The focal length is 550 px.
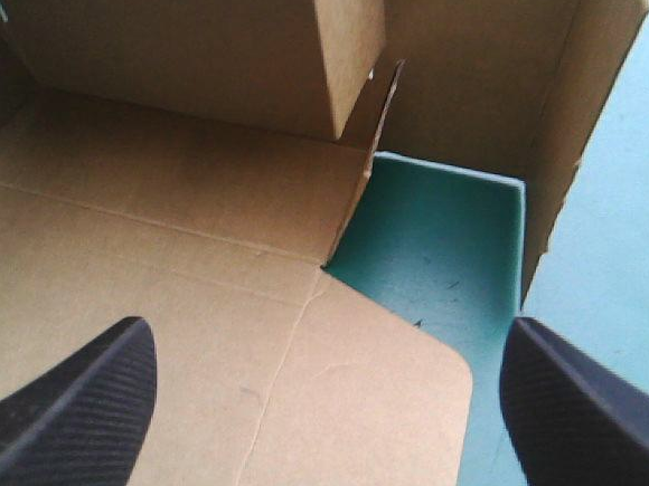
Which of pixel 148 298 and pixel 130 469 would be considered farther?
pixel 148 298

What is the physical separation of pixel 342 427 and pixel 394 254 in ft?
0.345

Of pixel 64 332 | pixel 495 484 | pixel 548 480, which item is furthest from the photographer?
pixel 64 332

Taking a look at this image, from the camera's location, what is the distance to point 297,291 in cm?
32.3

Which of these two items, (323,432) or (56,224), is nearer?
(323,432)

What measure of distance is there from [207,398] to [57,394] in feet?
0.703

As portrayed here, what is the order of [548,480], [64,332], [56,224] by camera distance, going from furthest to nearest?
[56,224] → [64,332] → [548,480]

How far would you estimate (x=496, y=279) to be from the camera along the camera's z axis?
0.322 metres

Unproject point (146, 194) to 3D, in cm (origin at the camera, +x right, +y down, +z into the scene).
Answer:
(-11.9, -3.2, 36.7)

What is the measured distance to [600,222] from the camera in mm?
339

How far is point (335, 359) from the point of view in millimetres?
300

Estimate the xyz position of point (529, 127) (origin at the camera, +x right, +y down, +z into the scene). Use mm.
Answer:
(116, -65, 313)

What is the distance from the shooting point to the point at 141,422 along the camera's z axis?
0.116 m

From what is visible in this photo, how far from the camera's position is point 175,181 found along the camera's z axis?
1.224 ft

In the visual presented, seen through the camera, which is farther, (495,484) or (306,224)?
(306,224)

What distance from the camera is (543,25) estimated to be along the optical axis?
0.855ft

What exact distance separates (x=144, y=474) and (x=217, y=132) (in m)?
0.227

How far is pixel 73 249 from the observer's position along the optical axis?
346 mm

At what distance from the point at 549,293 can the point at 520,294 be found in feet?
0.054

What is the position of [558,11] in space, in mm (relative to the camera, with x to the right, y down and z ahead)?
(108, -107, 253)

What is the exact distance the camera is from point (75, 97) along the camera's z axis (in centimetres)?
42.3

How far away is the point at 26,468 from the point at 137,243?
285mm

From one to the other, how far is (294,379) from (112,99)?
0.248 metres
